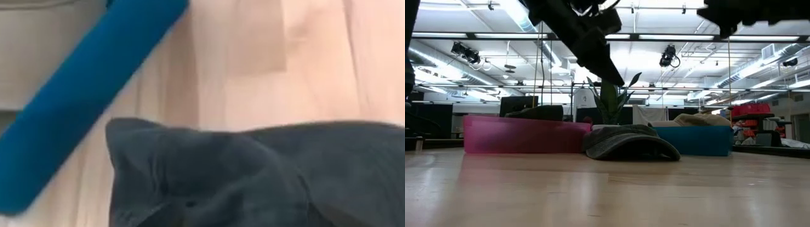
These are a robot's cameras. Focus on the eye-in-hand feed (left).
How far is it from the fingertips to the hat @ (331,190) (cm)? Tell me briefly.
About 10 centimetres.

